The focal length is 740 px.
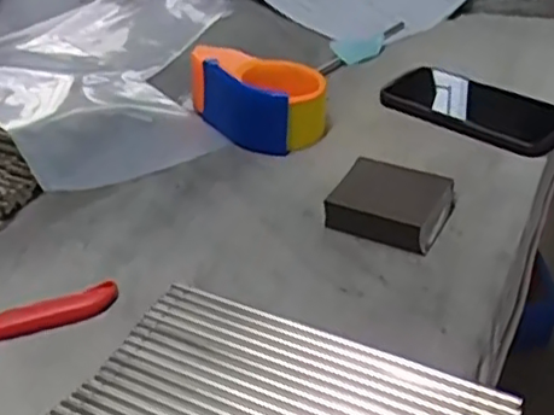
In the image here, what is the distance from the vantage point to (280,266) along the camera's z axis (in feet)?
1.69

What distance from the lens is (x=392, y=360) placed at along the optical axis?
0.44 meters

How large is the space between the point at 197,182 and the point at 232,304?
0.526ft

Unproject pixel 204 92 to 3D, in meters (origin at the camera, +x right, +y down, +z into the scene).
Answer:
(-0.067, -0.106, 0.676)

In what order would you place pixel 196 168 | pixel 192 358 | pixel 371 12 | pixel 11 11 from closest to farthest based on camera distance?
pixel 192 358 → pixel 196 168 → pixel 371 12 → pixel 11 11

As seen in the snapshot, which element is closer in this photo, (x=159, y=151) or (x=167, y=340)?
(x=167, y=340)

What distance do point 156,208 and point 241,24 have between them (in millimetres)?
369

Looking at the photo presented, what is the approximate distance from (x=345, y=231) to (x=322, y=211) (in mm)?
22

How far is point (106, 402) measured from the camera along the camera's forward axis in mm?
419

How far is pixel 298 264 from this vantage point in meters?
0.51

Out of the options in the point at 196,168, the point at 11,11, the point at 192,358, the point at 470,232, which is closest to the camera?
the point at 192,358

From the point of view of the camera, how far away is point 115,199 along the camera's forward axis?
1.923 ft

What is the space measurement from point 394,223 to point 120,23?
0.58 metres

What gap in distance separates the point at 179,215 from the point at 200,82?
162mm

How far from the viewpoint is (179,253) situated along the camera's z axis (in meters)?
0.53

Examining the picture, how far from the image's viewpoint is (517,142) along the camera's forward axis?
0.62 m

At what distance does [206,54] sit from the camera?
0.66 m

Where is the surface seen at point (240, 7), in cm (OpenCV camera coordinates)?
(-4.5, -25.0, 92.1)

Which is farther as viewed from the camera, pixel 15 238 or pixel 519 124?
pixel 519 124

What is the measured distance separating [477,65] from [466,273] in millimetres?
433

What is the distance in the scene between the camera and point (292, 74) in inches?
25.93

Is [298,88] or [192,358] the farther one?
[298,88]

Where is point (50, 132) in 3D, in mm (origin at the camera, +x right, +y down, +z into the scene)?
(-192, -64, 615)
